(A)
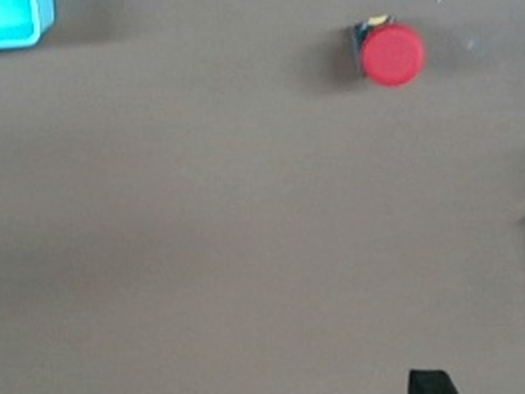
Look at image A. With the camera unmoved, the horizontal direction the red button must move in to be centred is left.
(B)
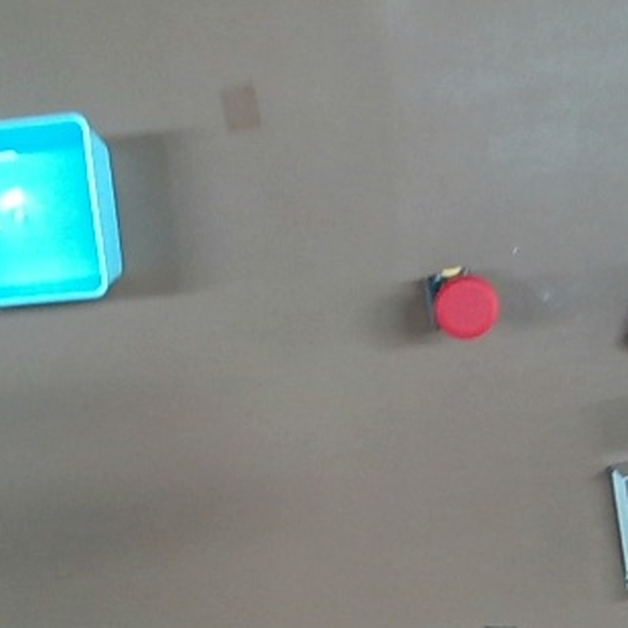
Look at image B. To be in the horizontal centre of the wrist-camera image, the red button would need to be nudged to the left.
